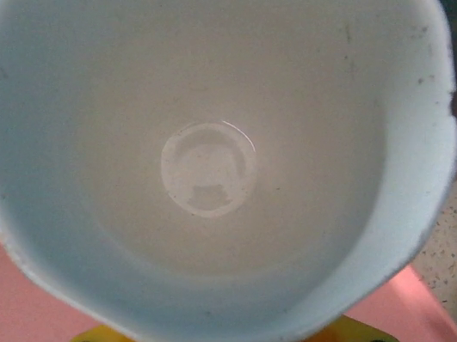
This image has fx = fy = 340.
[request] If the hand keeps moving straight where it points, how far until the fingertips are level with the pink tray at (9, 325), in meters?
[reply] Looks like 0.030 m.
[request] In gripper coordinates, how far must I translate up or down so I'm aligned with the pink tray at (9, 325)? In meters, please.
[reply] It's 0.044 m down.
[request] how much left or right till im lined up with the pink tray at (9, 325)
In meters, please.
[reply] Probably 0.092 m to the left.
